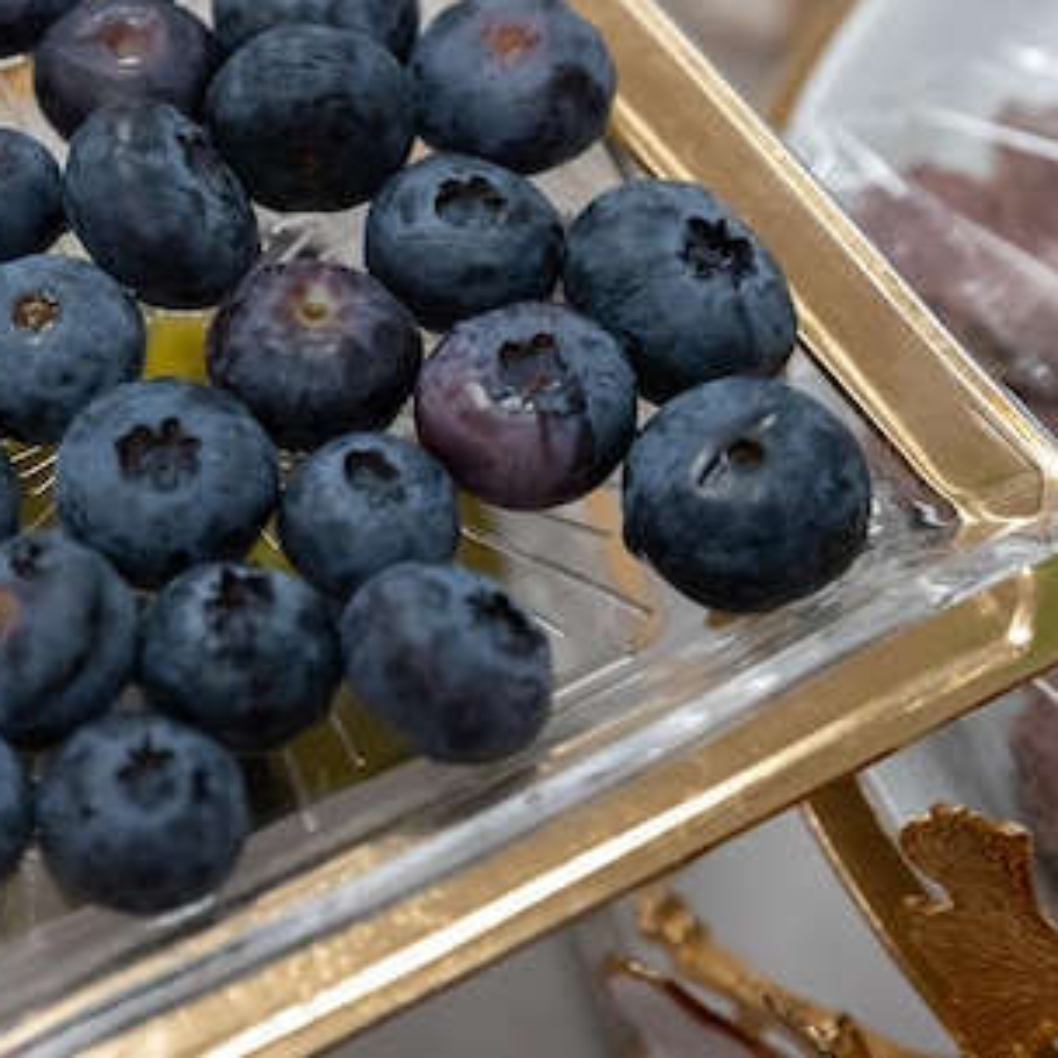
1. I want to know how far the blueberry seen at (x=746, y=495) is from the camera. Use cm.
Measured from the camera, the blueberry seen at (x=746, y=495) is 25 centimeters away.
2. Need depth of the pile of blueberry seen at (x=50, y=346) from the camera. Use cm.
The estimated depth of the pile of blueberry seen at (x=50, y=346) from the camera is 25 centimeters.
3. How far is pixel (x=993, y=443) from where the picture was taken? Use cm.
The estimated depth of pixel (x=993, y=443) from the camera is 26 centimeters.
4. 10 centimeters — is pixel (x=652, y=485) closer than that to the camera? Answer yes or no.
no
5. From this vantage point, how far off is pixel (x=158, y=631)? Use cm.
The depth of pixel (x=158, y=631) is 24 centimeters.
